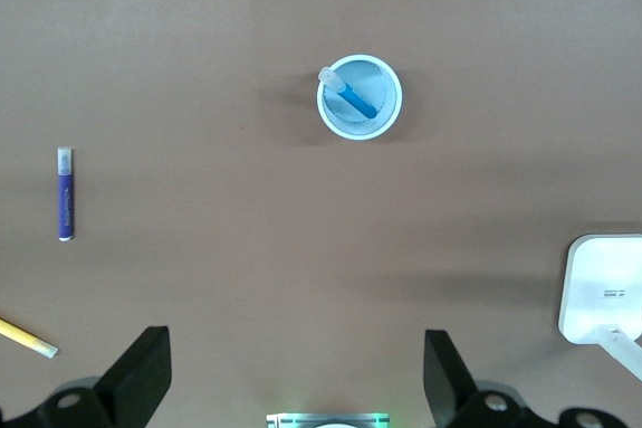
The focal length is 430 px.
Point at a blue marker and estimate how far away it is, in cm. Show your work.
Pixel: (65, 186)
Edge pixels: (65, 147), (66, 240)
Size in pixels = sqrt((66 - 65)^2 + (240 - 147)^2) = 93 px
Real size ≈ 13.1 cm
Depth = focal length * real size / size in pixels = 430 * 13.1 / 93 = 60.6 cm
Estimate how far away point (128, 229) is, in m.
0.61
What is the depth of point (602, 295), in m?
0.61
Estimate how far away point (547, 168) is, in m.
0.58
